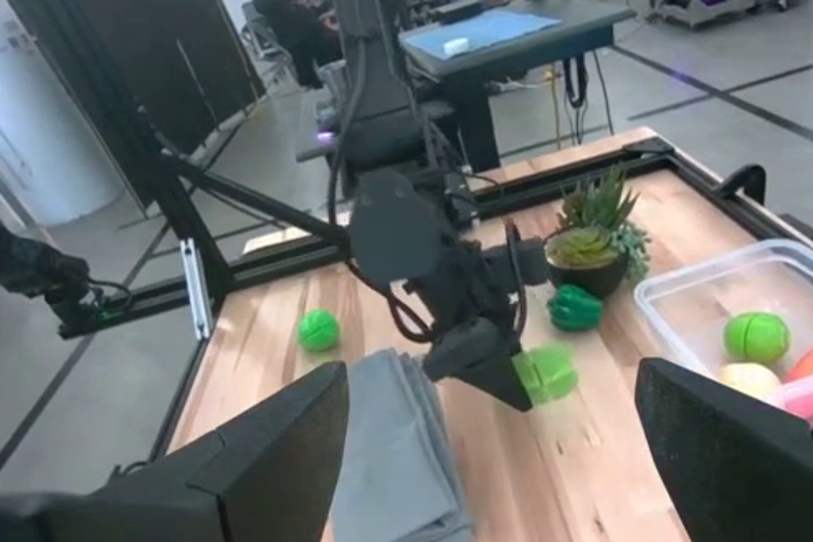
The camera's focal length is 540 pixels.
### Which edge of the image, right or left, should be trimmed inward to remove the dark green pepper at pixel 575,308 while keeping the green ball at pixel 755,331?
Left

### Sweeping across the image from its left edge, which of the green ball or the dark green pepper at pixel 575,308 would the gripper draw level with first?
The dark green pepper

